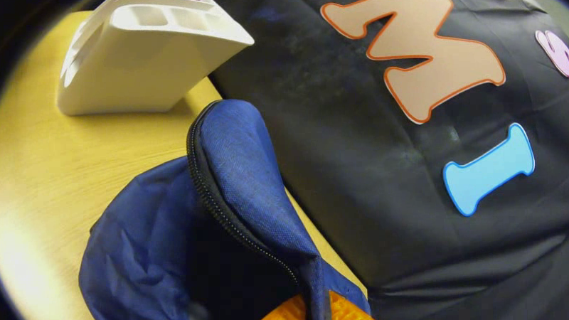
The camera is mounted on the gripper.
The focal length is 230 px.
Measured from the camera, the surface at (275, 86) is 46.6 centimeters away.
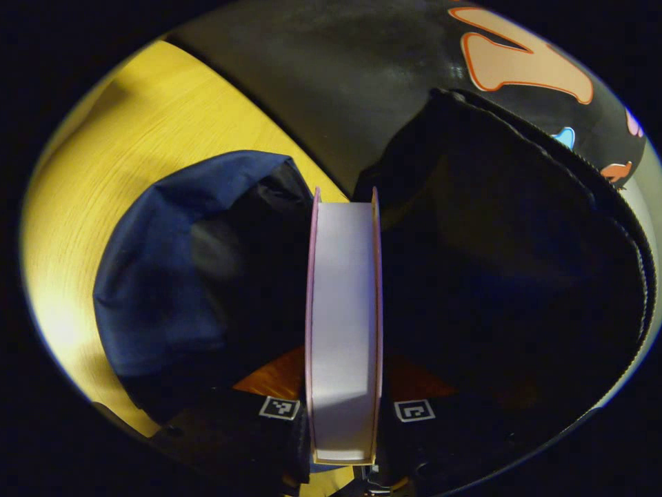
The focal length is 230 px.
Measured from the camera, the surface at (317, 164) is 45.0 centimeters away.
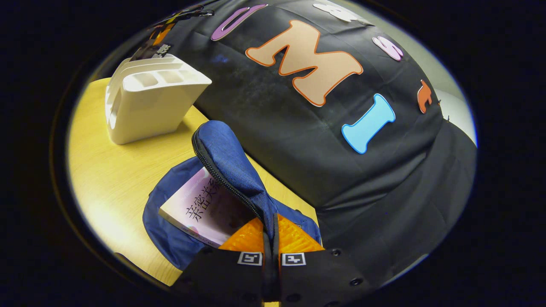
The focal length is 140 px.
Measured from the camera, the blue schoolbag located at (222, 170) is 10.2 centimeters away.
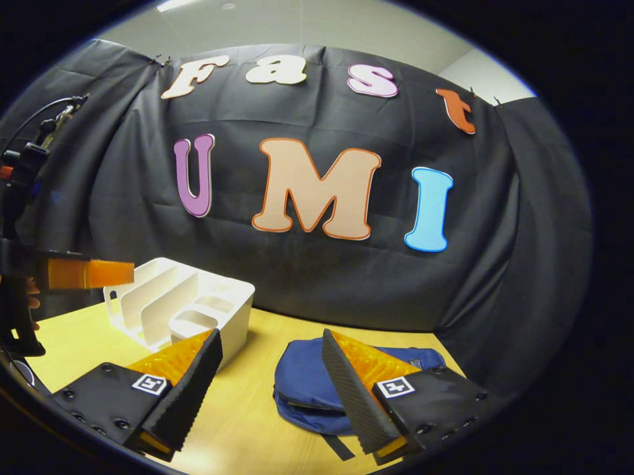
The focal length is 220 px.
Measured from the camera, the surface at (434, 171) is 59.2 centimeters away.
